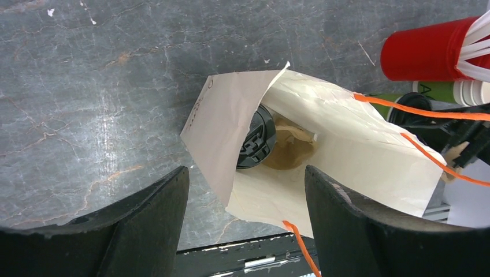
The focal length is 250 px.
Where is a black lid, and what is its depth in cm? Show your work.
Pixel: (258, 146)
Edges: (250, 167), (270, 114)
Apparent span = √((270 − 250)² + (167 − 114)²) = 57 px
True span ≈ 7.4 cm
Depth = focal length × true span ÷ apparent span = 250 × 7.4 ÷ 57 = 32.5 cm
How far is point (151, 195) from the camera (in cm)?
9.8
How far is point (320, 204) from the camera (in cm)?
11.5
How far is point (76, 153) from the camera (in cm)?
36.7
